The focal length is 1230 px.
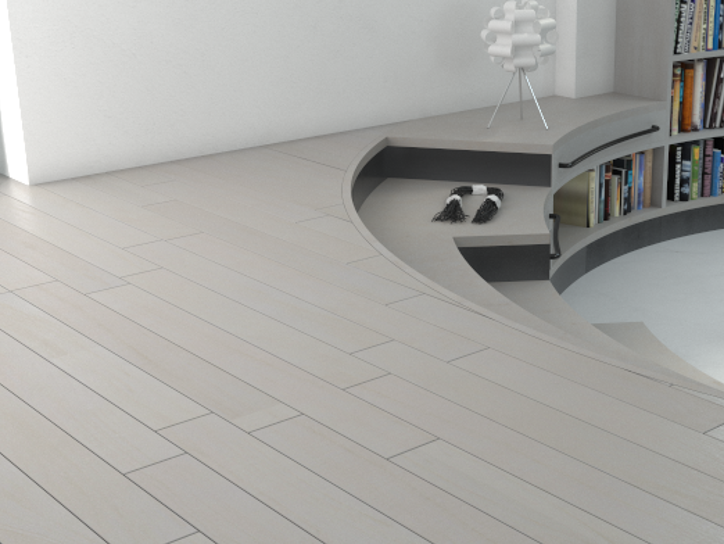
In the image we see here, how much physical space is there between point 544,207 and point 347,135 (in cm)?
92

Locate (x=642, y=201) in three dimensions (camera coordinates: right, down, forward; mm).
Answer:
(1357, -340, 5855)

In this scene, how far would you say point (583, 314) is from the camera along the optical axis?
4.98 metres

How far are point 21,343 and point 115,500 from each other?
87 centimetres

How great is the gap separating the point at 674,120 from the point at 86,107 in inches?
111

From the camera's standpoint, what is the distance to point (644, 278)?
17.7 ft

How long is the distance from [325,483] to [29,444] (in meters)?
0.61

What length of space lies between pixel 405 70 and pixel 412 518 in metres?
3.47

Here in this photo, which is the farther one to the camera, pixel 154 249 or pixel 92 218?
pixel 92 218

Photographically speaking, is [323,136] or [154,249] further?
[323,136]

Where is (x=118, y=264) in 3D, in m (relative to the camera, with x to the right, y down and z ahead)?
(-0.67, -0.02, 3.52)

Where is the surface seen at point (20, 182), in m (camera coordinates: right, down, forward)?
(-1.19, -0.31, 4.47)

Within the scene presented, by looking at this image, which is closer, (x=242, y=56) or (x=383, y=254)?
(x=383, y=254)

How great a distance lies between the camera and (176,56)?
4.65 m

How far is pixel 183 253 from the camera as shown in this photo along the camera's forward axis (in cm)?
360

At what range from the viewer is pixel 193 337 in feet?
9.67

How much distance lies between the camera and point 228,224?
12.7 feet

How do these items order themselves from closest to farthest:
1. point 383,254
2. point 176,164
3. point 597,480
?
point 597,480 → point 383,254 → point 176,164

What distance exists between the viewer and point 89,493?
223 cm

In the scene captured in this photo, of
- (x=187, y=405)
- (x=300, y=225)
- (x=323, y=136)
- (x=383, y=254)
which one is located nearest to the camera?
(x=187, y=405)

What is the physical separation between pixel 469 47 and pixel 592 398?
3235 mm

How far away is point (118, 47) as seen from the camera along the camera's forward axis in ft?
14.8

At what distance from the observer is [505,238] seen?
4285 millimetres
